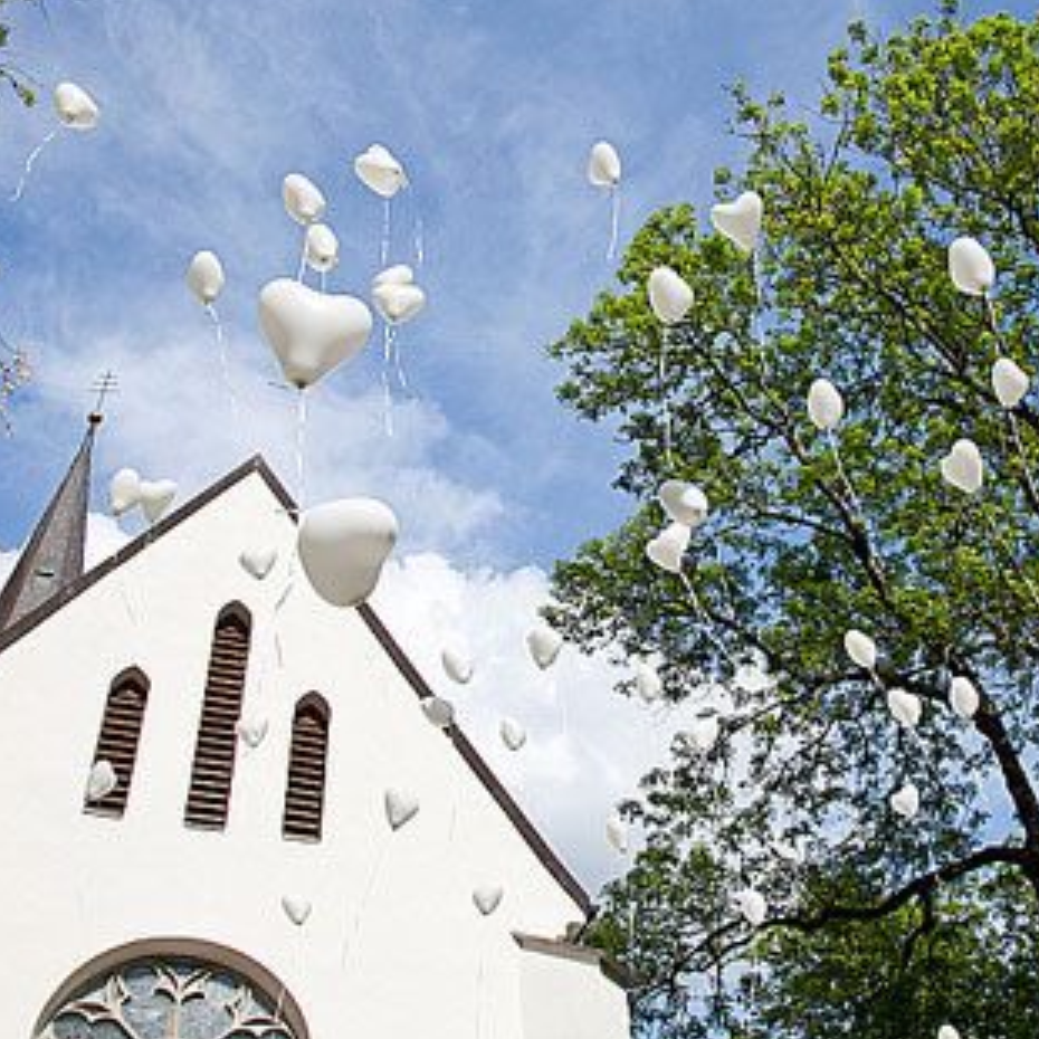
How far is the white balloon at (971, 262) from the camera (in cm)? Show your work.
Endpoints: (972, 237), (972, 296)
True span ≈ 35.0 cm
Span in pixels = 296 − 237 = 59 px
Focal length ≈ 1220 px
Distance = focal length × true span / span in pixels = 1220 × 35.0 / 59 = 723.7 cm
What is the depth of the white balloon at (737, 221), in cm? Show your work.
Endpoints: (746, 190), (746, 253)
True span ≈ 34.8 cm
Span in pixels = 253 − 190 = 63 px
Distance = focal length × true span / span in pixels = 1220 × 34.8 / 63 = 673.9 cm
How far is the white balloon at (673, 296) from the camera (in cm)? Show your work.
Endpoints: (667, 266), (667, 327)
True span ≈ 35.1 cm
Span in pixels = 327 − 266 = 61 px
Distance = focal length × true span / span in pixels = 1220 × 35.1 / 61 = 702.0 cm
